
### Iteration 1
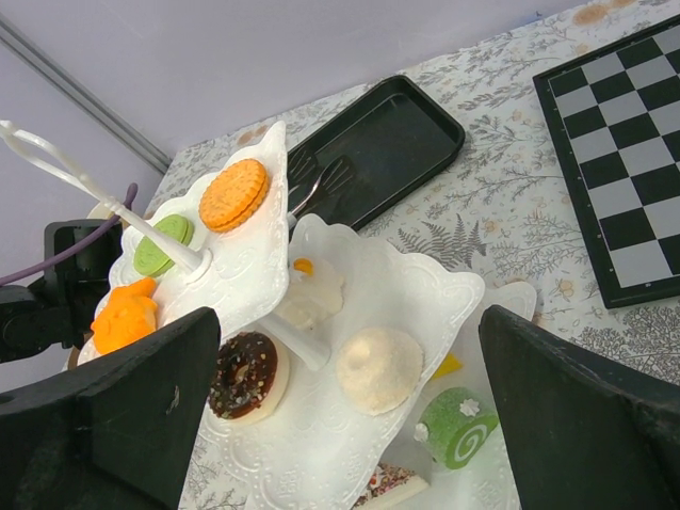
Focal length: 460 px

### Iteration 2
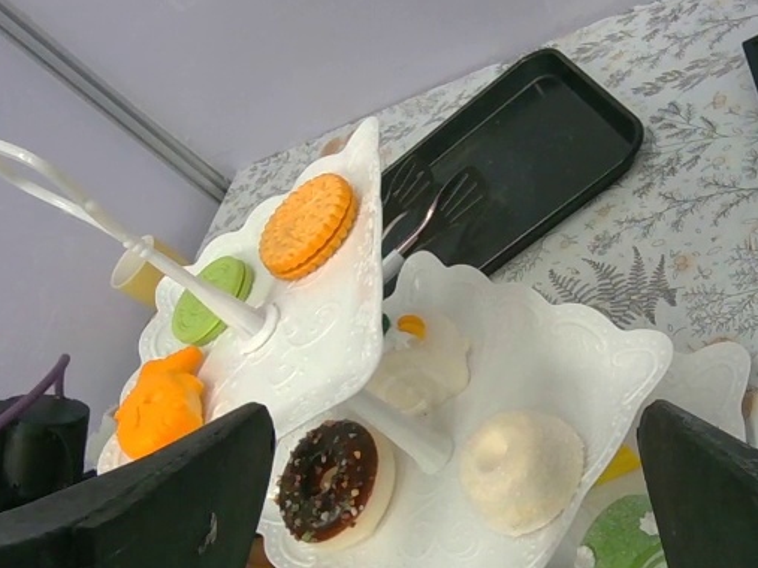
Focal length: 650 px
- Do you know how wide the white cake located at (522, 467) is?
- 53 millimetres or so.
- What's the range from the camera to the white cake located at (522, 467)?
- 264 millimetres, roughly.
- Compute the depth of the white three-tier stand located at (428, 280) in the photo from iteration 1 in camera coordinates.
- The camera is 310 millimetres from the white three-tier stand located at (428, 280) in the photo from iteration 1.
